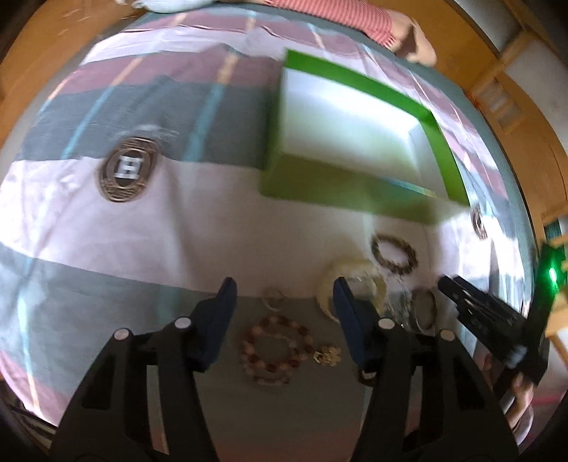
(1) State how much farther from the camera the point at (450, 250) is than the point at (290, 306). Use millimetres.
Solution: 91mm
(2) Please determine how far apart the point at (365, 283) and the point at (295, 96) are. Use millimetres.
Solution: 283mm
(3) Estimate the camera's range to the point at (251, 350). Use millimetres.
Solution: 167mm
